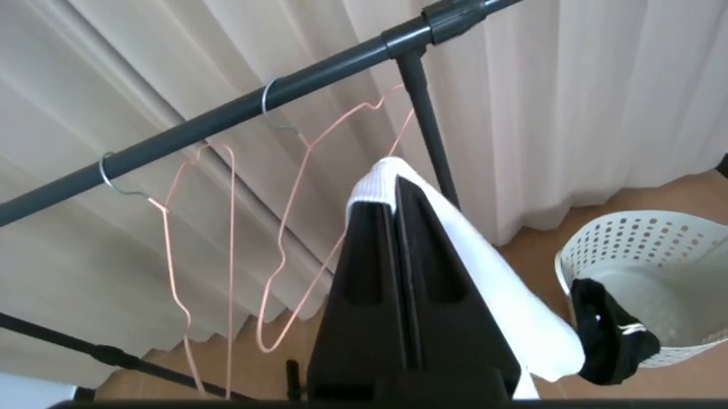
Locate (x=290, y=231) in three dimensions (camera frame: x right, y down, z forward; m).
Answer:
(-0.210, 0.075, 1.090)

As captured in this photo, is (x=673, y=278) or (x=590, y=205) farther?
(x=590, y=205)

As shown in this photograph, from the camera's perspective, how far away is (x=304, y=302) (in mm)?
1463

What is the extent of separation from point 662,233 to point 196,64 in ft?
4.222

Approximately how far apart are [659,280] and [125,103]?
1.549 m

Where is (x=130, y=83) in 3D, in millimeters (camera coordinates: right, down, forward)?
(-430, -228, 677)

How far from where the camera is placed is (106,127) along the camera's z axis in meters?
0.772

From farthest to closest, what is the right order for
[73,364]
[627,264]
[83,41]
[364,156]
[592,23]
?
1. [73,364]
2. [627,264]
3. [364,156]
4. [592,23]
5. [83,41]

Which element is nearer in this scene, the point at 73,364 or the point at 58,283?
the point at 58,283

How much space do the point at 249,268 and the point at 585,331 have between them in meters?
0.969

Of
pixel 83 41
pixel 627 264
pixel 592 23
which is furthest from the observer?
pixel 627 264

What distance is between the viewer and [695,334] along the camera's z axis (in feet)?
3.346

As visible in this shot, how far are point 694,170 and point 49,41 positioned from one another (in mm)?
1878

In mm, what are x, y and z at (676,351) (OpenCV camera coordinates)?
(718, 333, 832)

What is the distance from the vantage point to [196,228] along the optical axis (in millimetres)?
1019

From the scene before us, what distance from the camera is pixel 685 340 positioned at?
1043 millimetres

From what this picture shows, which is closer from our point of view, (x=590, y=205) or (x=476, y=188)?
(x=476, y=188)

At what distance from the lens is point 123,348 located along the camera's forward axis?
1.532m

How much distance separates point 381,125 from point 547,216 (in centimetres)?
78.4

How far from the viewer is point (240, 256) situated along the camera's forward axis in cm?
115.9

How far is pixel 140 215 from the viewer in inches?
38.99

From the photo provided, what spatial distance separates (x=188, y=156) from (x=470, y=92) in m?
0.668

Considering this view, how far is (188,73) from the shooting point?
728 millimetres
